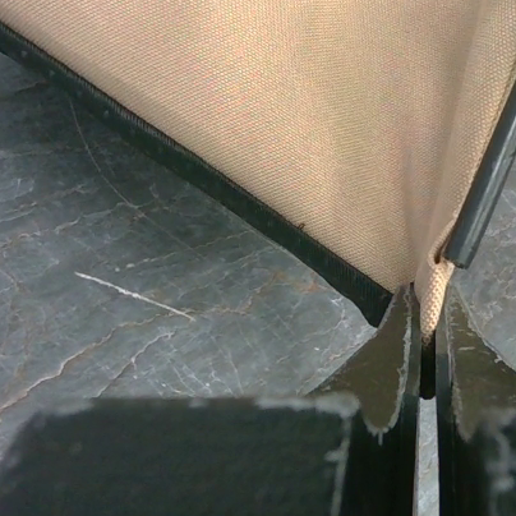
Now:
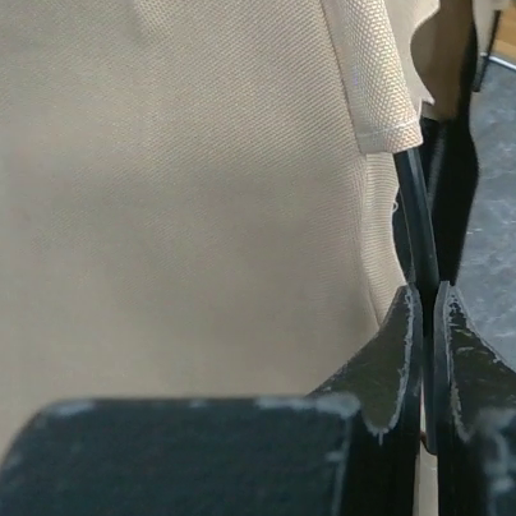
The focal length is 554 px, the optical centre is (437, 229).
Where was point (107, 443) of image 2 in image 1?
on the gripper
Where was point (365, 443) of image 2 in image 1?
on the gripper
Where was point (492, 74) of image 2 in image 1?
hidden
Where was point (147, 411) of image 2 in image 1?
on the gripper
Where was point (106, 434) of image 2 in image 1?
on the gripper
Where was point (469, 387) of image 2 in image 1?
on the gripper
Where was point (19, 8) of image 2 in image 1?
out of view
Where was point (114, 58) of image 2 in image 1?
out of view
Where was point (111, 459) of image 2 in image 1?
on the gripper
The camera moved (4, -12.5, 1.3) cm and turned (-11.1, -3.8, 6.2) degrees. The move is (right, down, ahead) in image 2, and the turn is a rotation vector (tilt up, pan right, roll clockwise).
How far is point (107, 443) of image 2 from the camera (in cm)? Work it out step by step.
In image 1: it moves with the camera, so can't triangulate
Depth ~ 3.2 cm
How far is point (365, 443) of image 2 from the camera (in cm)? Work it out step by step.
In image 1: it moves with the camera, so can't triangulate
Depth ~ 3.9 cm
